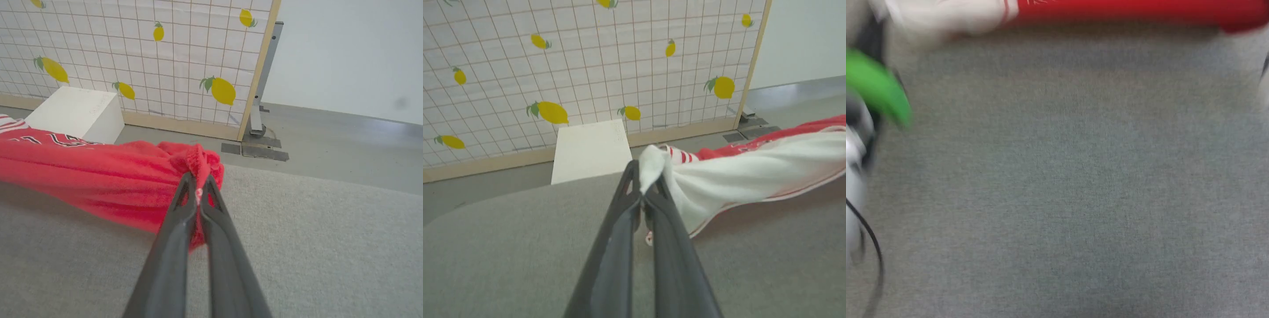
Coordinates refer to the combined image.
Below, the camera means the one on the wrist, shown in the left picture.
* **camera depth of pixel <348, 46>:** 738 mm
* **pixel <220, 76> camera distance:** 671 mm
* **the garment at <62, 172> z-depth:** 147 mm
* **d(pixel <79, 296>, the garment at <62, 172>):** 97 mm
